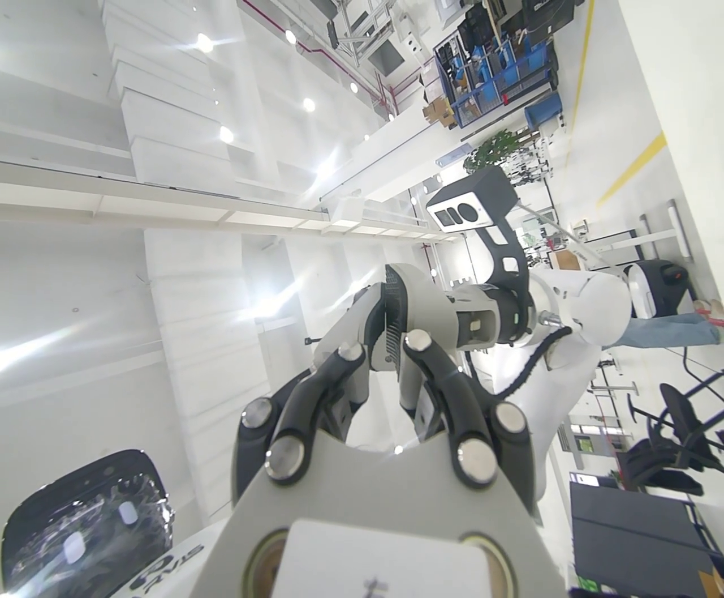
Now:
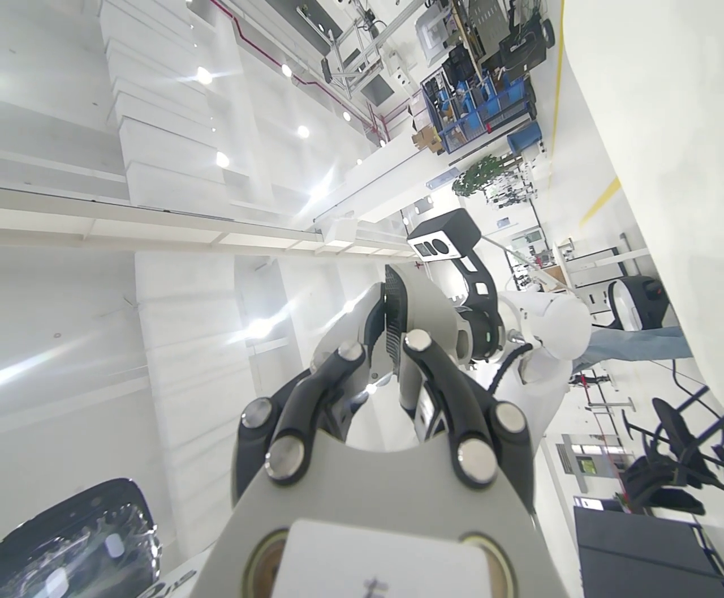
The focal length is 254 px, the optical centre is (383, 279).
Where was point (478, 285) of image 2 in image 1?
[506, 260]
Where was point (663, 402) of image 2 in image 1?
[671, 388]
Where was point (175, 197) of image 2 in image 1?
[180, 174]
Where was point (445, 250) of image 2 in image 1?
[474, 217]
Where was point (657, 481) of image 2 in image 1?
[658, 463]
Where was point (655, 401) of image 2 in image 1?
[663, 386]
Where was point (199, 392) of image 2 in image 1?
[212, 366]
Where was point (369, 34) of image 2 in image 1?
out of view
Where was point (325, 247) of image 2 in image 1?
[331, 226]
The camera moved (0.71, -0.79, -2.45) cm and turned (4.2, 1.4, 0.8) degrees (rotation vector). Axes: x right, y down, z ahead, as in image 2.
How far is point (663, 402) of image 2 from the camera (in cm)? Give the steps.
In image 1: (671, 388)
Lens distortion: small
With the camera's turn undone = (671, 388) rotated by (-4.2, -1.4, -0.8) degrees = (668, 403)
Parallax in x = 668 - 663 = 5 px, too small to triangulate
Depth by eye ≈ 180.7 cm
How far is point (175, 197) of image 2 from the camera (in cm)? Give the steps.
In image 1: (180, 174)
Lens distortion: small
With the camera's turn undone = (180, 174) rotated by (-4.2, -1.4, -0.8) degrees = (174, 196)
Parallax in x = 174 - 175 = -1 px, too small to triangulate
Depth by eye ≈ 385.9 cm
